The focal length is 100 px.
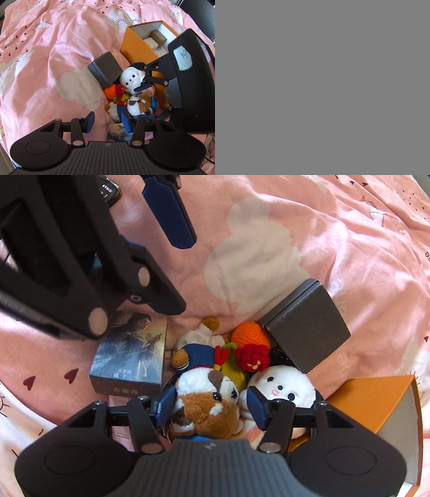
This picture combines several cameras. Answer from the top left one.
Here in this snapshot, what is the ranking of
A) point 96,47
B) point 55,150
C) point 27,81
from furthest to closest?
point 96,47 → point 27,81 → point 55,150

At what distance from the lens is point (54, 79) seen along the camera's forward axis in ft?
0.628

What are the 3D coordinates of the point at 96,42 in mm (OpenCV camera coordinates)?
(-34, -142, 278)

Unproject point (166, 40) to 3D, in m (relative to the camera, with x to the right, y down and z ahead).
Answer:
(0.257, -0.212, 0.343)

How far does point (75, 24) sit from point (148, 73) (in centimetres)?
27.7

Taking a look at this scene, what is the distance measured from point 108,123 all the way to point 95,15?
1.259 ft

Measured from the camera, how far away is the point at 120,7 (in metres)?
0.400

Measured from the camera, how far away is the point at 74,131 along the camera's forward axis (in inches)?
2.89

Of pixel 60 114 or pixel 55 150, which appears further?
pixel 60 114

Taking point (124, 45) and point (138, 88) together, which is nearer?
point (138, 88)

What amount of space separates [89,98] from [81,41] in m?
0.163

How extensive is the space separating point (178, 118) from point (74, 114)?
6.78 inches

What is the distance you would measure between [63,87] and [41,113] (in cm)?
7.6

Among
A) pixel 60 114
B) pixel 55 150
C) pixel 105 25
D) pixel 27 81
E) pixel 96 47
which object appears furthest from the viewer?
pixel 105 25

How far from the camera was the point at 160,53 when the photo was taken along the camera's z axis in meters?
0.368

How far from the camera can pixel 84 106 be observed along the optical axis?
7.83 inches

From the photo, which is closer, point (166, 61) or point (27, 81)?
point (166, 61)

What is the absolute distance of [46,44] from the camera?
0.270m

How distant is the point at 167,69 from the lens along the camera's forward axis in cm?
13.4

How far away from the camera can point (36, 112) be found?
0.136m

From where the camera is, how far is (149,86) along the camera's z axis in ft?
0.604

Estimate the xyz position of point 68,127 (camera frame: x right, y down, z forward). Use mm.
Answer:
(-38, 37, 88)

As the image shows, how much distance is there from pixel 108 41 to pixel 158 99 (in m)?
0.248
